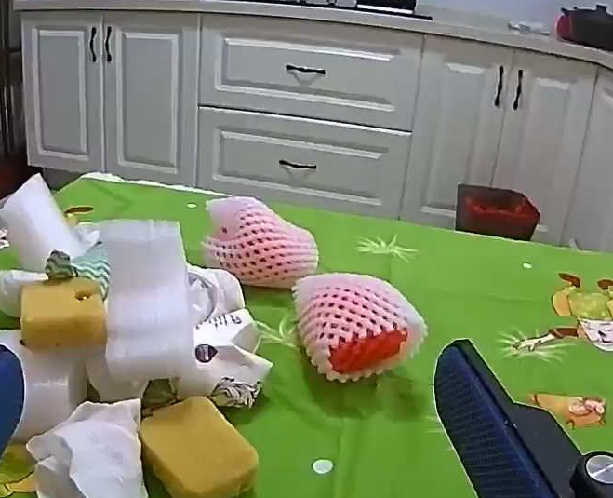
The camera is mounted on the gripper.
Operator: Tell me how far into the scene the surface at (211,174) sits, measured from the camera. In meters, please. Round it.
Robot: About 2.0 meters.
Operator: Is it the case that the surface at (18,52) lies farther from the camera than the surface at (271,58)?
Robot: yes
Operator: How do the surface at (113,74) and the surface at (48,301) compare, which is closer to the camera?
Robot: That would be the surface at (48,301).
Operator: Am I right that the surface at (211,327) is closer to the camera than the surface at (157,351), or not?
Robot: no
